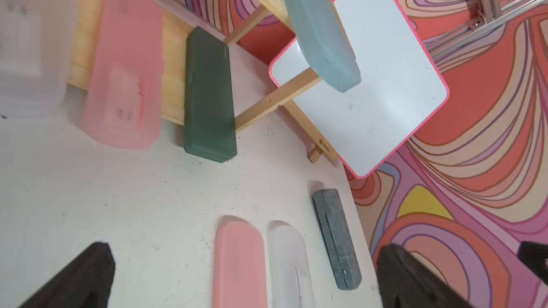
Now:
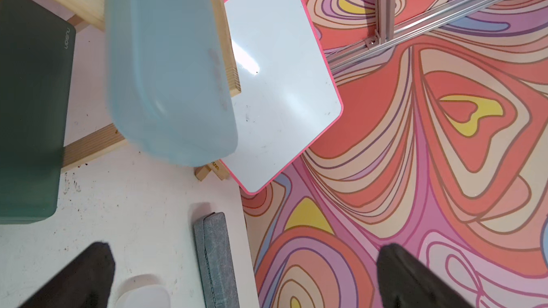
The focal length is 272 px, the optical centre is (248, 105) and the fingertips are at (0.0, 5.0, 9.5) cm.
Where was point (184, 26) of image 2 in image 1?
[323, 16]
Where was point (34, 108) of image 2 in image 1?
[217, 94]
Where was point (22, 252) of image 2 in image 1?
[216, 182]
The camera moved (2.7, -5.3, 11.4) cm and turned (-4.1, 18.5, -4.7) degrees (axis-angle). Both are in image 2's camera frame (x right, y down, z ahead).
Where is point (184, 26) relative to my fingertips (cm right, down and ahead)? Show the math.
Match in image 1: (323, 16)
Lens distortion: small
With the camera's turn undone = (323, 16) rotated by (4.1, -18.5, 4.7) degrees = (242, 1)
Parallax in x = 242 - 184 = 58 px
Pixels from centre = 242 - 248 = -6 px
Depth = (focal length · move right - pixels from centre · move ahead) / parallax = (272 · 2.7 - (-6) · 11.4) / 58 = (734.4 - (-68.4)) / 58 = 802.8 / 58 = 13.8 cm
Right of the camera ≈ -3.2 cm
Down from the camera ≈ -3.8 cm
Offset = (right, down, depth) - fingertips = (-3.2, -3.8, 13.8) - (0.0, 5.0, 9.5) = (-3.2, -8.8, 4.3) cm
If I closed now, would that point be between the fingertips? no
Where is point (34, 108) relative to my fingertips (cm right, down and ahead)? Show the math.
Match in image 1: (217, 94)
Lens distortion: small
With the camera's turn undone = (217, 94) rotated by (4.1, -18.5, 4.7) degrees = (123, 66)
Parallax in x = 123 - 34 = 89 px
Pixels from centre = 123 - 248 = -125 px
Depth = (focal length · move right - pixels from centre · move ahead) / parallax = (272 · 2.7 - (-125) · 11.4) / 89 = (734.4 - (-1425)) / 89 = 2159.4 / 89 = 24.3 cm
Right of the camera = (x - centre x) · depth / focal length = (34 - 248) · 24.3 / 272 = -19.1 cm
Down from the camera = (y - centre y) · depth / focal length = (108 - 105) · 24.3 / 272 = 0.3 cm
Offset = (right, down, depth) - fingertips = (-19.1, 0.3, 24.3) - (0.0, 5.0, 9.5) = (-19.1, -4.7, 14.8) cm
If I closed now, would that point be between the fingertips? no
